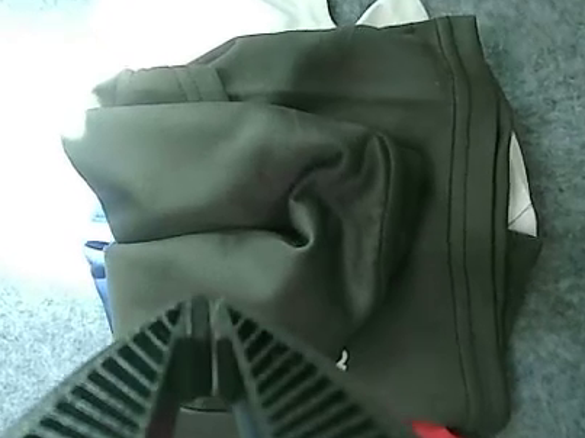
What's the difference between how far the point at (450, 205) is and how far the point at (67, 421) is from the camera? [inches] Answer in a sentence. From the viewpoint, the point at (450, 205) is farther than the point at (67, 421) by approximately 7.8 in.
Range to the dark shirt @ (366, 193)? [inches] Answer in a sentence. Relative to the camera, the dark shirt @ (366, 193) sits at a depth of 10.5 in.
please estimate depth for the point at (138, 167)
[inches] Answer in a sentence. Looking through the camera, the point at (138, 167) is about 10.4 in away.
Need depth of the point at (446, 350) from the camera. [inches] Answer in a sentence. Relative to the camera, the point at (446, 350) sits at a depth of 11.7 in.
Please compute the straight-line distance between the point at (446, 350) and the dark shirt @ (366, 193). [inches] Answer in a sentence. The distance separating the point at (446, 350) and the dark shirt @ (366, 193) is roughly 3.3 in.
